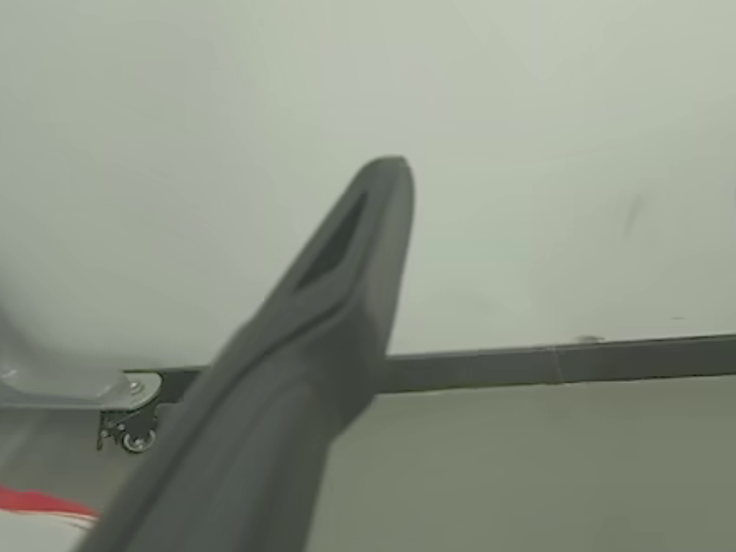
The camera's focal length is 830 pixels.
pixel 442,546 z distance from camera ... 28.5 inches
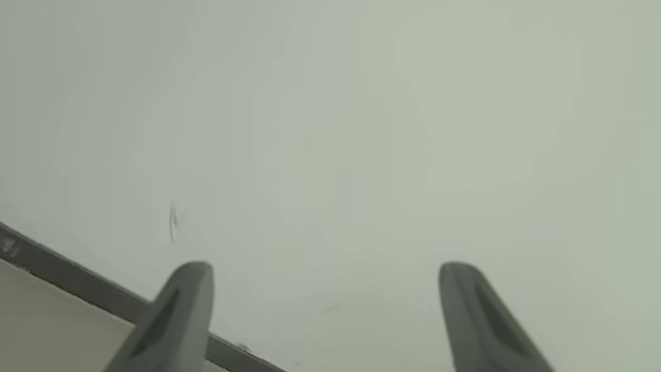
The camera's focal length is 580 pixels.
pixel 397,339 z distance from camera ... 33.7 inches
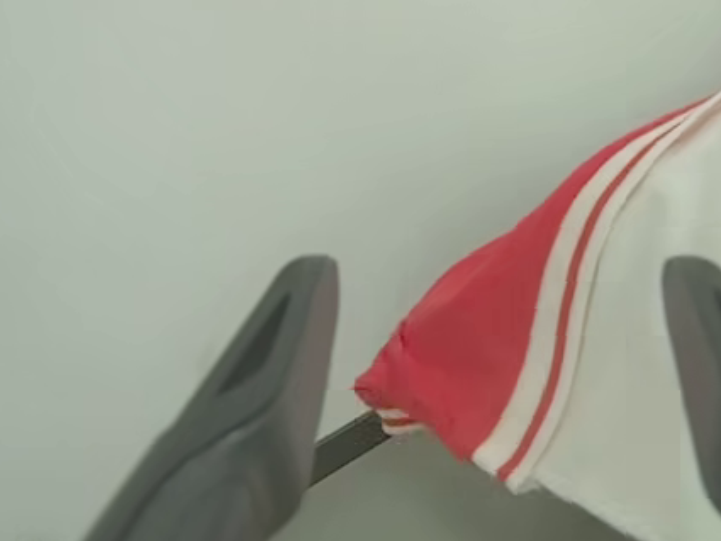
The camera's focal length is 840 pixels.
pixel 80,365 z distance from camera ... 27.8 inches
